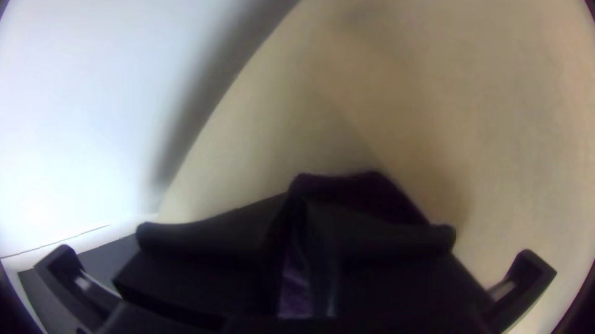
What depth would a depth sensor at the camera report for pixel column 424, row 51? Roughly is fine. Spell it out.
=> ten centimetres
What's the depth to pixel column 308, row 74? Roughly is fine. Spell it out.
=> fourteen centimetres
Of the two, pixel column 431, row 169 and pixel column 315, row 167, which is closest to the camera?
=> pixel column 431, row 169
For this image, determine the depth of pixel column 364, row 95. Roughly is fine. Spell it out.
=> twelve centimetres
